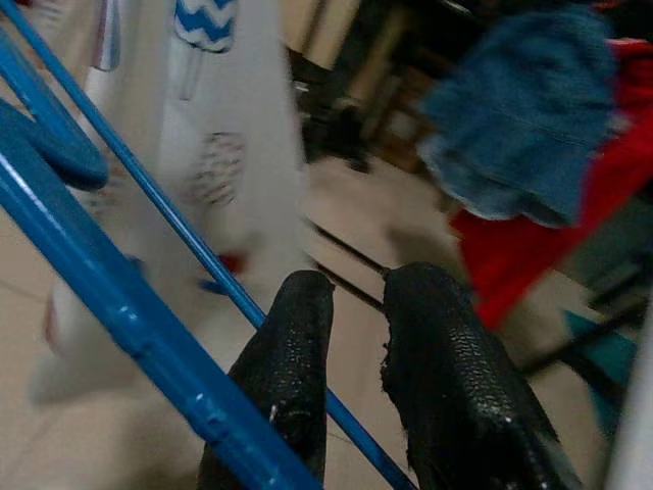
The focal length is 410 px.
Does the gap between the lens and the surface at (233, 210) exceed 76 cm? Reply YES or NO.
NO
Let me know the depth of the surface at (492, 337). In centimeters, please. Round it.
Close to 7 cm.
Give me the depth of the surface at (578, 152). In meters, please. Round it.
Roughly 0.68 m.
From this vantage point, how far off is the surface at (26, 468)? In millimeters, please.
Approximately 664 mm.
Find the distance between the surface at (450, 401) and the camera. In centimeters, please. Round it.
Looks like 6 cm.
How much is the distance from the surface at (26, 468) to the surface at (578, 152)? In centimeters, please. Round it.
I get 103 cm.
